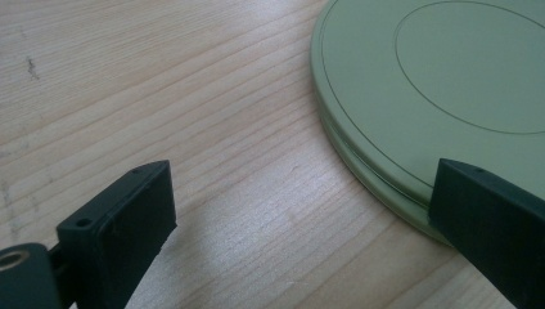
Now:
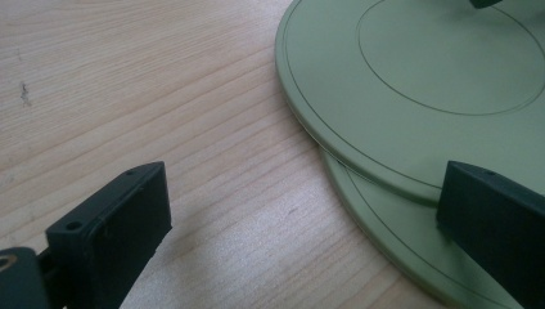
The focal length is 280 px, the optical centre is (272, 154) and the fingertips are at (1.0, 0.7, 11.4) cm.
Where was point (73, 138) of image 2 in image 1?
[84, 107]
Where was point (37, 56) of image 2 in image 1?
[40, 32]
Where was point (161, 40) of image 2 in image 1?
[162, 17]
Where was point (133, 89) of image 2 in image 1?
[138, 62]
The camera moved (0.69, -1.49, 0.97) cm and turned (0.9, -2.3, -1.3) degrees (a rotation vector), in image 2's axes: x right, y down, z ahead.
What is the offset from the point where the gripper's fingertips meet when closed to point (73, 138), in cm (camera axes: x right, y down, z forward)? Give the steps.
Same point in image 1: (84, 107)
Lens distortion: small
Without the rotation = (84, 107) rotated by (-0.9, 2.3, 1.3) degrees = (101, 109)
Shift in y = 109 − 138 = -29 px
Pixels from centre = 109 − 154 = -45 px
Depth = (focal length × move down − pixels from centre × move ahead) / shift = (280 × (-1.49) − (-45) × 0.97) / (-29) = (-417.2 − (-43.65)) / (-29) = -373.55 / (-29) = 12.9 cm
Right of the camera = (x − centre x) × depth / focal length = (73 − 272) × 12.9 / 280 = -9.2 cm
Down from the camera = (y − centre y) × depth / focal length = (138 − 154) × 12.9 / 280 = -0.7 cm
From the fingertips = (right, down, depth) − fingertips = (-9.2, -0.7, 12.9) − (1.0, 0.7, 11.4) = (-10.2, -1.4, 1.5) cm
If I closed now, would that point be between the fingertips? no
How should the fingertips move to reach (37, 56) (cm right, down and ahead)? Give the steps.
Same point in image 1: (40, 32)
Lens distortion: small
Without the rotation = (40, 32) rotated by (-0.9, 2.3, 1.3) degrees = (62, 36)
Shift in x = 62 − 37 = 25 px
Pixels from centre = 62 − 272 = -210 px
Depth = (focal length × move right − pixels from centre × move ahead) / shift = (280 × 0.69 − (-210) × 0.97) / 25 = (193.2 − (-203.7)) / 25 = 396.9 / 25 = 15.9 cm
Right of the camera ≈ -13.5 cm
Down from the camera ≈ -5.7 cm
From the fingertips = (right, down, depth) − fingertips = (-13.5, -5.7, 15.9) − (1.0, 0.7, 11.4) = (-14.5, -6.4, 4.5) cm
If I closed now, would that point be between the fingertips? no
